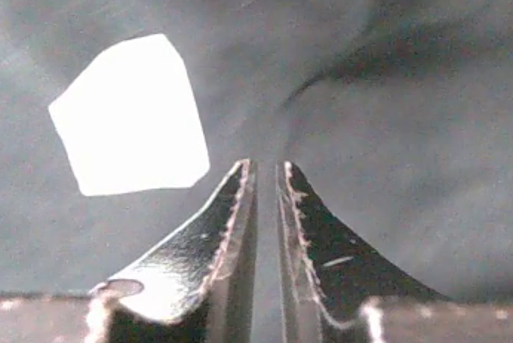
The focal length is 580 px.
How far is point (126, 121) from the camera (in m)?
0.225
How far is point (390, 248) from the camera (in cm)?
20.4
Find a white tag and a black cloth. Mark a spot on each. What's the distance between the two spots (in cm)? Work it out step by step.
White tag: at (128, 123), depth ≈ 22.5 cm
Black cloth: at (457, 5), depth ≈ 17.5 cm
Gap in the image plane ≈ 11.7 cm
Depth gap = 22.5 - 17.5 = 5.0 cm
Straight-line distance = √(gap in the image plane² + depth gap²) = √(11.7² + 5.0²) = 12.7 cm
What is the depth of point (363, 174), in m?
0.200
